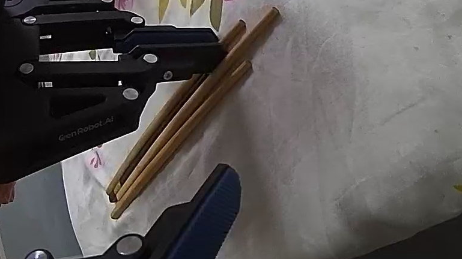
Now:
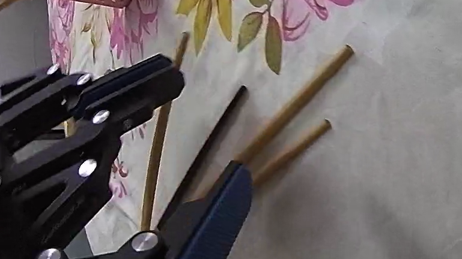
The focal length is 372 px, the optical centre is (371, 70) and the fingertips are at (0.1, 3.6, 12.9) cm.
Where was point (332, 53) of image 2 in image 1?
[259, 7]
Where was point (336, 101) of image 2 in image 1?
[259, 49]
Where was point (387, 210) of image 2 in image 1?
[298, 151]
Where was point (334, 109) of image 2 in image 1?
[258, 57]
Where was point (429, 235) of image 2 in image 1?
[333, 175]
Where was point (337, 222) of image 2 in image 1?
[257, 166]
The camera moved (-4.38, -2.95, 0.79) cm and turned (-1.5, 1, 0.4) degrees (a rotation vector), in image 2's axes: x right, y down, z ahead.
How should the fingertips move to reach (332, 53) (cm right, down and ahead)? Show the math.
Match in image 1: (259, 7)
Lens distortion: too large to triangulate
Depth by eye ≈ 17.6 cm
Right of the camera = (x - centre x) · depth / focal length = (332 - 371) · 17.6 / 372 = -1.8 cm
Down from the camera = (y - centre y) · depth / focal length = (53 - 70) · 17.6 / 372 = -0.8 cm
Offset = (right, down, depth) - fingertips = (-1.8, -0.8, 17.6) - (0.1, 3.6, 12.9) = (-1.9, -4.4, 4.7) cm
Between the fingers? no
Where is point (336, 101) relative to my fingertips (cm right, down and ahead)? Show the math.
Match in image 1: (259, 49)
Lens distortion: small
Without the rotation = (259, 49) rotated by (1.5, -1, -0.4) degrees = (251, 40)
Shift in x = 251 - 336 = -85 px
Pixels from centre = 251 - 371 = -120 px
Depth = (focal length · move right - pixels from centre · move ahead) / shift = (372 · (-4.38) - (-120) · 0.79) / (-85) = (-1629.36 - (-94.8)) / (-85) = -1534.56 / (-85) = 18.1 cm
Right of the camera = (x - centre x) · depth / focal length = (336 - 371) · 18.1 / 372 = -1.7 cm
Down from the camera = (y - centre y) · depth / focal length = (101 - 70) · 18.1 / 372 = 1.5 cm
Offset = (right, down, depth) - fingertips = (-1.7, 1.5, 18.1) - (0.1, 3.6, 12.9) = (-1.8, -2.1, 5.2) cm
Between the fingers? no
